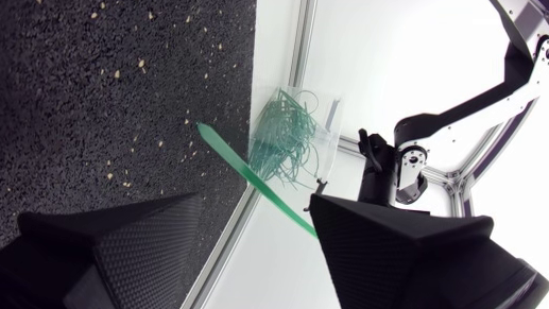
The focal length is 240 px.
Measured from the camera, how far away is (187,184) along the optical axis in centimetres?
26.9

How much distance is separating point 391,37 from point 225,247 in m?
0.721

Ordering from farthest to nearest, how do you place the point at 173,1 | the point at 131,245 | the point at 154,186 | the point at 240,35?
the point at 240,35 → the point at 154,186 → the point at 173,1 → the point at 131,245

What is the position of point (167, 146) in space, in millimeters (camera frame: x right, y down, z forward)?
(-96, -7, 203)

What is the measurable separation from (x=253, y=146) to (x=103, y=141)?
1.252 feet

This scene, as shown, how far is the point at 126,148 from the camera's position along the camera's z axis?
0.150m

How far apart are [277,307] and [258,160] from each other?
1.229 feet

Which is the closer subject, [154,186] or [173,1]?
[173,1]

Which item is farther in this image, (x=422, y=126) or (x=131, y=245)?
(x=422, y=126)

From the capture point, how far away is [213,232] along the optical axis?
445 mm

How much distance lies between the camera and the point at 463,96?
58.6 centimetres

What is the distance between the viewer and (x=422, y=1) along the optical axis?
17.94 inches

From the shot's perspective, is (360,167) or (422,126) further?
(360,167)

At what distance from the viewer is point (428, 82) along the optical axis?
2.006ft

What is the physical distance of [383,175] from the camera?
0.325 metres

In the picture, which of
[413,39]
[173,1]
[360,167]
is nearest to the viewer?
[173,1]

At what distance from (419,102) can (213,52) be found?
0.700 m

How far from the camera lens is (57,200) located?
96 mm

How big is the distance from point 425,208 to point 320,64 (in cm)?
64.2

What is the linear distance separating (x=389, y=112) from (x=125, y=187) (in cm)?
78.1

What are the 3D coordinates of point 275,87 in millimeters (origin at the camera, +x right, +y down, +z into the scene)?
(4, -168, 593)

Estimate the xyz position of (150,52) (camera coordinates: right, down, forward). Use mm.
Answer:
(-84, -69, 138)

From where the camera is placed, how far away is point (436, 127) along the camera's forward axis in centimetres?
30.7
